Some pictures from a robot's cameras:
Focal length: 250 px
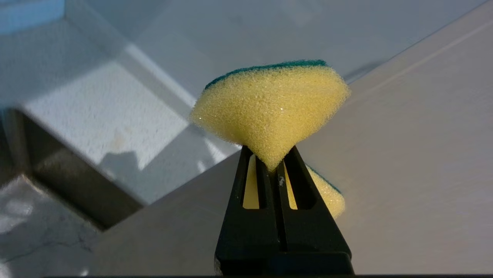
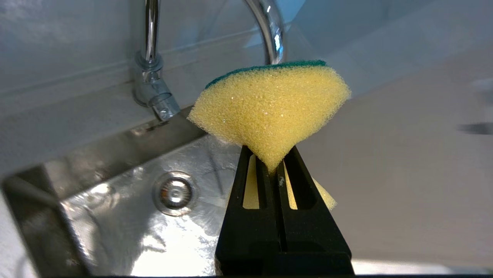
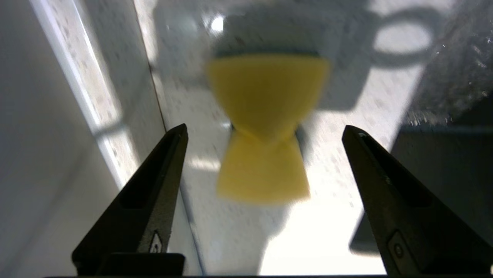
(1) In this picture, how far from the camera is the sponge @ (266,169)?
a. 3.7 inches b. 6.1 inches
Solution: b
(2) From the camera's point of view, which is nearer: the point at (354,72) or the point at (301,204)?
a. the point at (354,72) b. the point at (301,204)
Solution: a
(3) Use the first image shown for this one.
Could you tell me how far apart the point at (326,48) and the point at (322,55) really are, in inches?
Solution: 0.3 inches
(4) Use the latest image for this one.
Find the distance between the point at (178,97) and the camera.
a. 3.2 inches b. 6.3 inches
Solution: b
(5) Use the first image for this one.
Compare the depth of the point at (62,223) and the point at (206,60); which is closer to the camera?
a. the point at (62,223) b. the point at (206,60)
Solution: b
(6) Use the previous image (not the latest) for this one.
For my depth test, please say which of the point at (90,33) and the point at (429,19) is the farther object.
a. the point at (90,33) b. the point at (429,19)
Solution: b
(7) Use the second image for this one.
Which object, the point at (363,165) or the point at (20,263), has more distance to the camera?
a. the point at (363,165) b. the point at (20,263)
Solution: a
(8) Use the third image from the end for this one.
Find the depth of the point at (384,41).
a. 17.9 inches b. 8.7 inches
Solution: b
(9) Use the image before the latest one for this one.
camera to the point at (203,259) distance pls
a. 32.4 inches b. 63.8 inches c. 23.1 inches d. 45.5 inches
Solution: c
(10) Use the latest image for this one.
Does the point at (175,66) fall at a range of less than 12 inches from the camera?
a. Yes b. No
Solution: a
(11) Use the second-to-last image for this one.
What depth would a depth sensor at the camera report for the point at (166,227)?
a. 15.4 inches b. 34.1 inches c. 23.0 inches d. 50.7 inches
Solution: c
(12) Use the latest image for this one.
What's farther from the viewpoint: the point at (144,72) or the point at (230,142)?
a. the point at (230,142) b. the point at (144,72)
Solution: a
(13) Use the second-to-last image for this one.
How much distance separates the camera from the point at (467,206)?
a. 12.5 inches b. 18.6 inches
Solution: b
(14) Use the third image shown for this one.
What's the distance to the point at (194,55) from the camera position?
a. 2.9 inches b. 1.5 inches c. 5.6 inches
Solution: c
